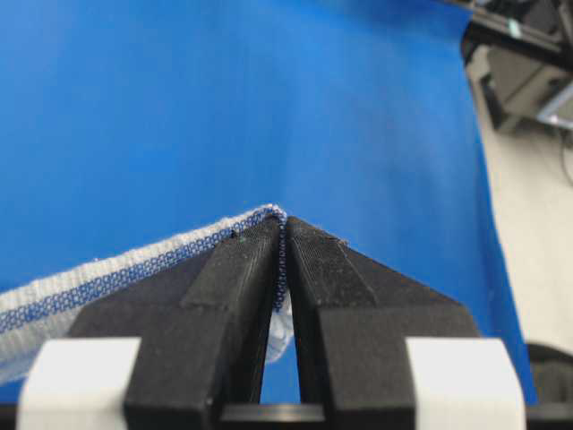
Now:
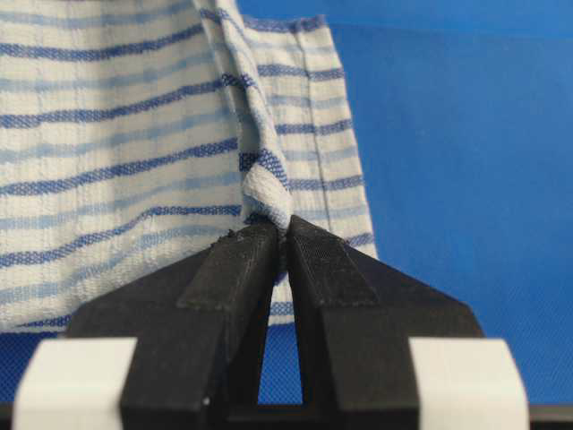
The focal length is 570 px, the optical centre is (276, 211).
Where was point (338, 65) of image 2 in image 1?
hidden
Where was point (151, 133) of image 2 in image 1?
out of view
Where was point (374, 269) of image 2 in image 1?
on the gripper
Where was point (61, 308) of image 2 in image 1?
out of view
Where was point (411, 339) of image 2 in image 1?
on the gripper
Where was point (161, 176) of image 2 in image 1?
out of view
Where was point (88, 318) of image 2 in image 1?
on the gripper
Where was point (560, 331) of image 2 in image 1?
out of view
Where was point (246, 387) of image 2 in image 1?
on the gripper
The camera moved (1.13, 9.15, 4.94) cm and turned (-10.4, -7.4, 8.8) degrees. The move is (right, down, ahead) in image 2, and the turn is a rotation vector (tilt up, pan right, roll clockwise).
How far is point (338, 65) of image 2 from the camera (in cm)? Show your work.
In image 1: hidden, so can't triangulate
Depth ≈ 24.5 cm
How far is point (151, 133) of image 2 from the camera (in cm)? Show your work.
In image 1: out of view, so can't triangulate
Depth ≈ 21.8 cm
